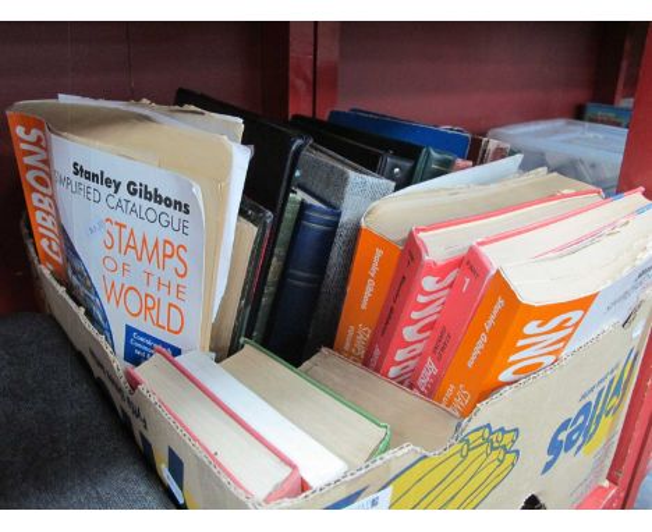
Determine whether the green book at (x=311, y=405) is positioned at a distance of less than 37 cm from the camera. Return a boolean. False
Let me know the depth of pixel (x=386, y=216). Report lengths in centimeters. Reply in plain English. Pixel (x=386, y=216) sits 73.6 cm from the camera.
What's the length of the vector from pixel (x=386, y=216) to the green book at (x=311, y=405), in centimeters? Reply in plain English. As the crow flies, pixel (x=386, y=216) to the green book at (x=311, y=405) is 17.6 cm.
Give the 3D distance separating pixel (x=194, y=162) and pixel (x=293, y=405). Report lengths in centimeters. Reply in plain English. The straight-line distance between pixel (x=194, y=162) and pixel (x=293, y=405) is 20.5 cm.
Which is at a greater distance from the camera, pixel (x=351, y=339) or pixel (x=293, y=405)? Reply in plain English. Between pixel (x=293, y=405) and pixel (x=351, y=339), the one that lies farther from the camera is pixel (x=351, y=339).
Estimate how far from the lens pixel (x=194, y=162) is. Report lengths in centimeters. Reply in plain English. From the look of it, pixel (x=194, y=162) is 65.9 cm from the camera.
